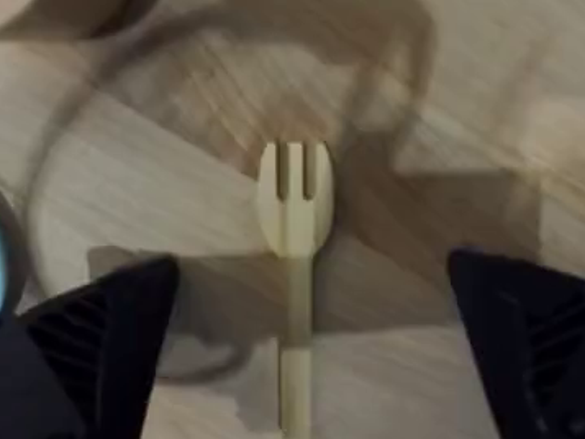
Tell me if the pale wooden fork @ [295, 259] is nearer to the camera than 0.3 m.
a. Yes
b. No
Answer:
a.
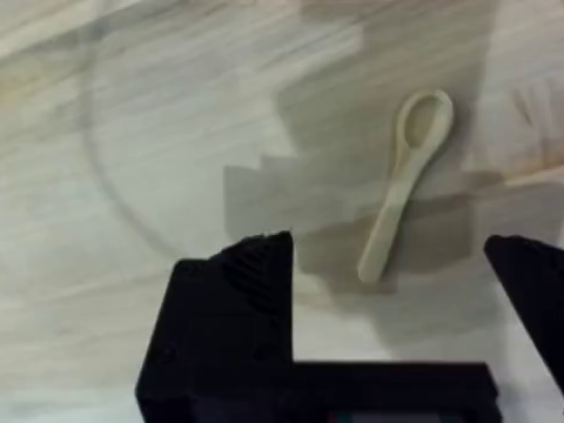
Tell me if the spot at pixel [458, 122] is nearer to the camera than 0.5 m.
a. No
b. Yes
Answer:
b.
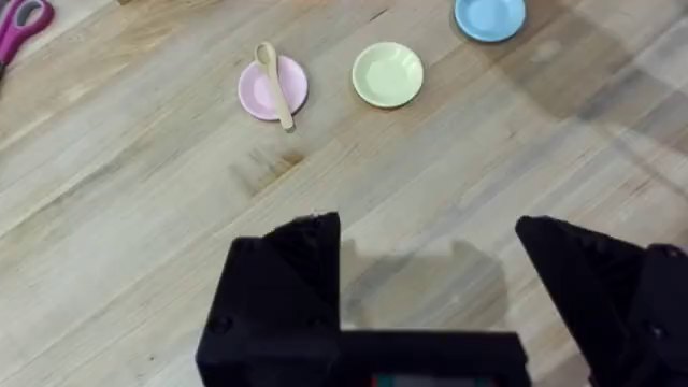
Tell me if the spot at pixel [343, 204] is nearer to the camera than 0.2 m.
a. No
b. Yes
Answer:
a.
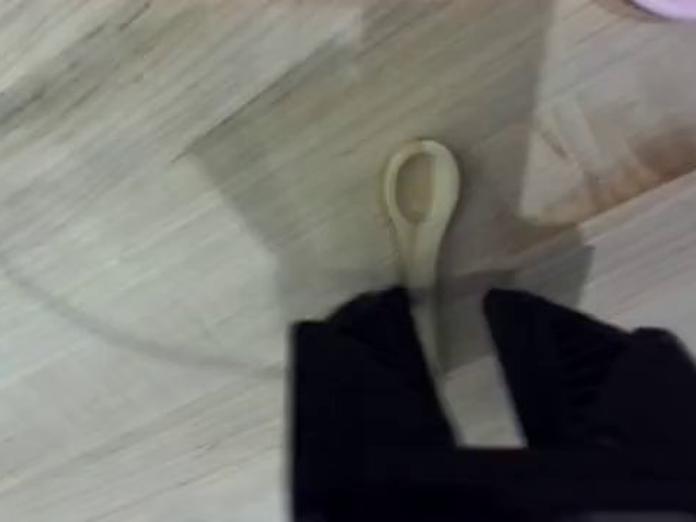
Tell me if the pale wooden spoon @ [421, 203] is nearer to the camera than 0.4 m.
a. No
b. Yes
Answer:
b.
